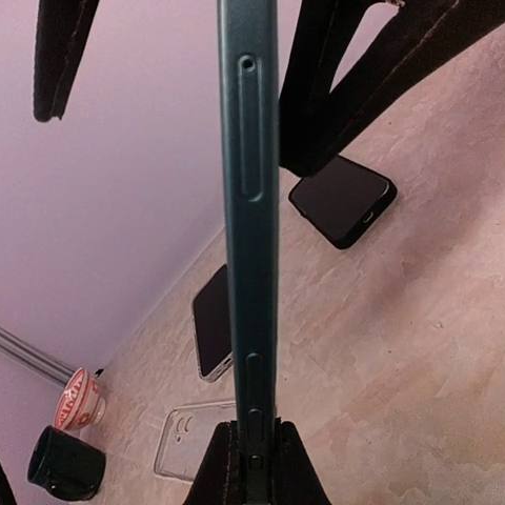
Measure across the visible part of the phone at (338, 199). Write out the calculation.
Actual size: about 7.6 cm
Endpoints: (313, 226), (369, 168)
Size in the image = sqrt((369 - 313)^2 + (226 - 168)^2) = 81 px
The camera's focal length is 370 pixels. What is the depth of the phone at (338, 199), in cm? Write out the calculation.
Distance = focal length * actual size / size in the image = 370 * 7.6 / 81 = 34.7 cm
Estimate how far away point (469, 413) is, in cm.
14.9
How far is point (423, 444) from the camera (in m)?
0.16
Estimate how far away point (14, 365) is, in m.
0.62
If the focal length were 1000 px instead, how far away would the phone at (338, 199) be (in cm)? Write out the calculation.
Distance = focal length * actual size / size in the image = 1000 * 7.6 / 81 = 93.8 cm
